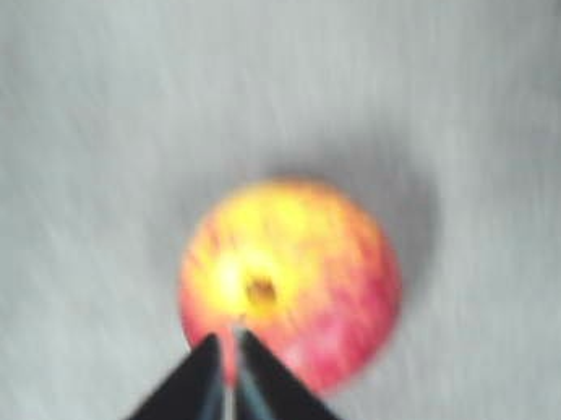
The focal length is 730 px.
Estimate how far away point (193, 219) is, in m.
0.312
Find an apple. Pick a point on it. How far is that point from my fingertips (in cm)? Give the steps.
Where the fingertips would meet: at (232, 349), depth ≈ 13.4 cm
Apple: at (291, 263), depth ≈ 23.5 cm
Forward = object depth − fingertip depth = 23.5 − 13.4 = 10.1 cm
Right of the fingertips ≈ 1.9 cm
Down from the fingertips ≈ -0.8 cm
Distance = √(forward² + right² + down²) = √(10.1² + 1.9² + (-0.8)²) = 10.3 cm
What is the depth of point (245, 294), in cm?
24.0
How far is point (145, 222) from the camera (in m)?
0.319
